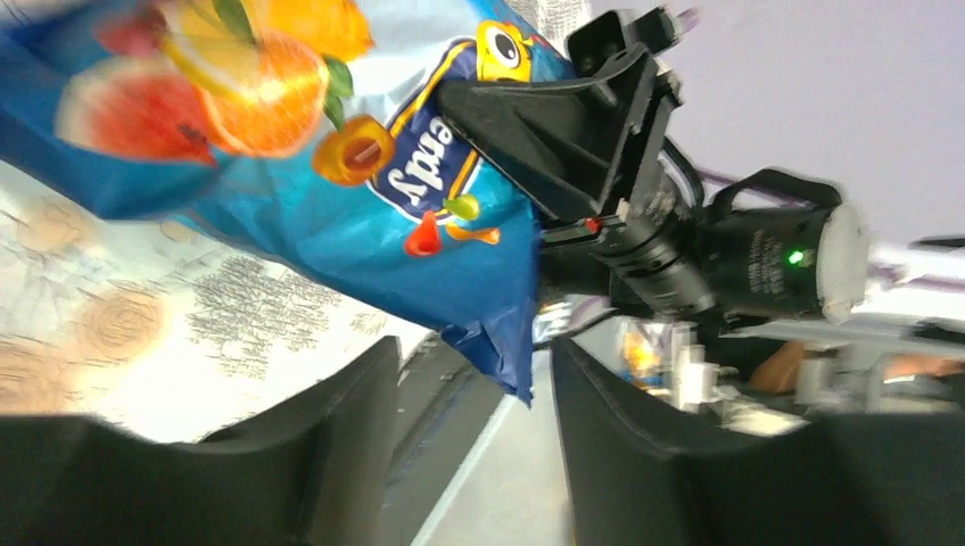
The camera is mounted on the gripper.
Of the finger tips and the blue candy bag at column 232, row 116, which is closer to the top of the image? the blue candy bag at column 232, row 116
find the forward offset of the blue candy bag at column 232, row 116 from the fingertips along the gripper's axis 1.9 in
